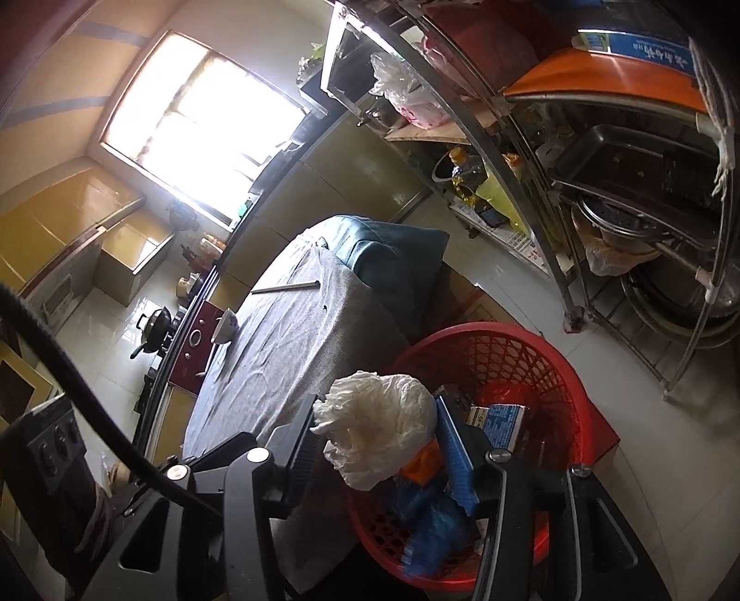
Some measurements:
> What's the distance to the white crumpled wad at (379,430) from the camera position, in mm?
About 111 millimetres from the camera.
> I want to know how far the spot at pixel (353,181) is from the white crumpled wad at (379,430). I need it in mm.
Around 1605 millimetres.
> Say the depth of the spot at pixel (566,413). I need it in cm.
19.6 centimetres from the camera.
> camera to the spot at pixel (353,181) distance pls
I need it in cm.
I'd say 146.1 centimetres.
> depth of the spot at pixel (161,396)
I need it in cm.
I'd say 84.8 centimetres.
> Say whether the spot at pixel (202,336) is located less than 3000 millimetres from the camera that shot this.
yes
